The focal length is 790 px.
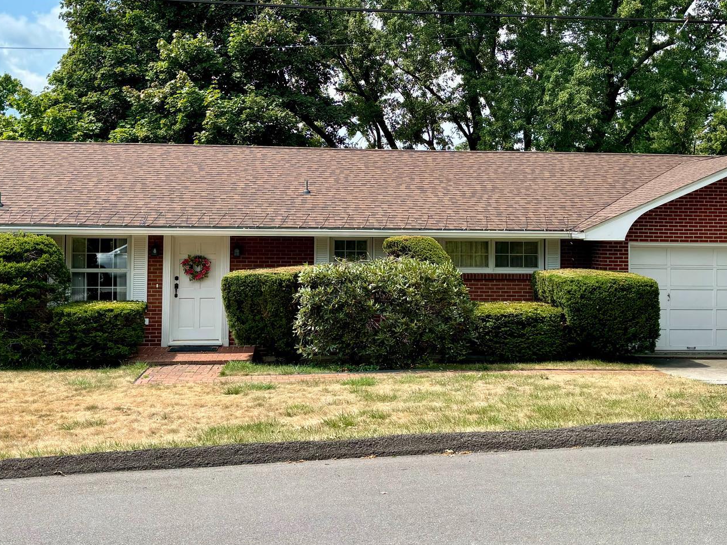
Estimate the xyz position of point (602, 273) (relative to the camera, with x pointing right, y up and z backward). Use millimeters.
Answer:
(4136, -8, -13669)

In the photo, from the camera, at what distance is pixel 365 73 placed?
1218 inches

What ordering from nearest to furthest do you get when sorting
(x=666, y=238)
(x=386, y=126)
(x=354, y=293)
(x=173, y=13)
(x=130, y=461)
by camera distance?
(x=130, y=461) → (x=354, y=293) → (x=666, y=238) → (x=173, y=13) → (x=386, y=126)

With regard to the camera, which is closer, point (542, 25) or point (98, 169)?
point (98, 169)

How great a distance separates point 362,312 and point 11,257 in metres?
5.79

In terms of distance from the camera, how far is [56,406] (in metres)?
9.86

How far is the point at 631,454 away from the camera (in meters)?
7.54

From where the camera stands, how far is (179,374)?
12327 millimetres

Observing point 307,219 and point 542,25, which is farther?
point 542,25

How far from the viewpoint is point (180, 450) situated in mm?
7409

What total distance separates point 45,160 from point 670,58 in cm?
1975

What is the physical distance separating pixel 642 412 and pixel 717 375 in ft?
13.4

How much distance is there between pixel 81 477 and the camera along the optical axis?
6982 mm

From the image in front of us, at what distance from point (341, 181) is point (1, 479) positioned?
1127 cm

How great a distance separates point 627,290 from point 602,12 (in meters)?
17.5

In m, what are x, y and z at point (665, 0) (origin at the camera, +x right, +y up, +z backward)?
(9.55, 8.61, -24.35)

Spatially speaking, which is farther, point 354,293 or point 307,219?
point 307,219

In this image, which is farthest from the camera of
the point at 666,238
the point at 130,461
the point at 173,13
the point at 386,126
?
the point at 386,126

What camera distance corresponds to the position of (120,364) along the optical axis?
13485 millimetres

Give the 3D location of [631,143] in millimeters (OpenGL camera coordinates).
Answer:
(10128, 4877, -29443)

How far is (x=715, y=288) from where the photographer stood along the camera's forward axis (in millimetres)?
15144

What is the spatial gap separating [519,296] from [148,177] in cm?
810

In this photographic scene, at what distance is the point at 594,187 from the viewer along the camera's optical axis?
17.3m
